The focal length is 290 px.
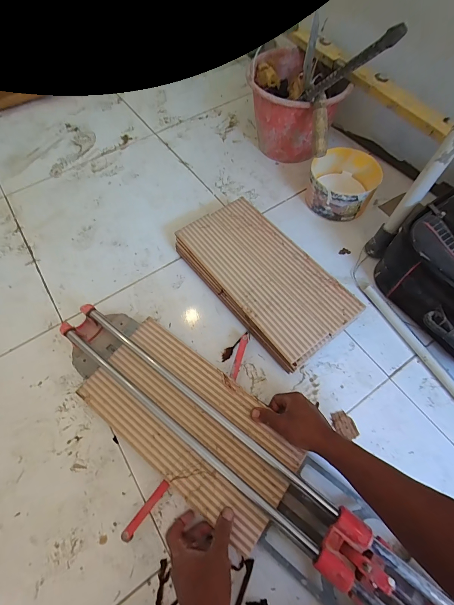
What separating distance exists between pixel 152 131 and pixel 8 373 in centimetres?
84.7

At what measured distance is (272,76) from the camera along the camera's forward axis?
796 mm

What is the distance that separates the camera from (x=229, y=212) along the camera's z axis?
72.1 cm

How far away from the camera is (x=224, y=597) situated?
14.66 inches

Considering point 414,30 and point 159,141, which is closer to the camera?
point 414,30

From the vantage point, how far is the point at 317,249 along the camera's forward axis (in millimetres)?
761

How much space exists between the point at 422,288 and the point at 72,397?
72.1 cm

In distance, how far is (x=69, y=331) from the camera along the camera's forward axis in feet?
1.84

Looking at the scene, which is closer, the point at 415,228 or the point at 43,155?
the point at 415,228

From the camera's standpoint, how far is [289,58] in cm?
85.2

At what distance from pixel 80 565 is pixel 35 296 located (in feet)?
1.78

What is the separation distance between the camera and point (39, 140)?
3.266ft

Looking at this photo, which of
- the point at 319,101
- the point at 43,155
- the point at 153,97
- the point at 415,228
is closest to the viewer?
the point at 415,228

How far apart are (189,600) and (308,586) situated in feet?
0.61

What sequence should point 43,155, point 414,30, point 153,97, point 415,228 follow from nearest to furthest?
point 415,228 < point 414,30 < point 43,155 < point 153,97

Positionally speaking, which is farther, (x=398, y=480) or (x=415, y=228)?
(x=415, y=228)

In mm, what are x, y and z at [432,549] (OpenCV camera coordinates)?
(236, 283, 337)

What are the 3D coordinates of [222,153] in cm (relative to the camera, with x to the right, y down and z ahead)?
(-1.4, -47.2, 93.4)

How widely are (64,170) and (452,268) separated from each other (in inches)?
41.21

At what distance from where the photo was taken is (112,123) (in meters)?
1.03

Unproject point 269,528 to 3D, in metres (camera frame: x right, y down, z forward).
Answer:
(0.069, 0.365, 0.475)

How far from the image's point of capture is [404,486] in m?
0.37

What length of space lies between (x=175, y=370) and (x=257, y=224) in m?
0.38
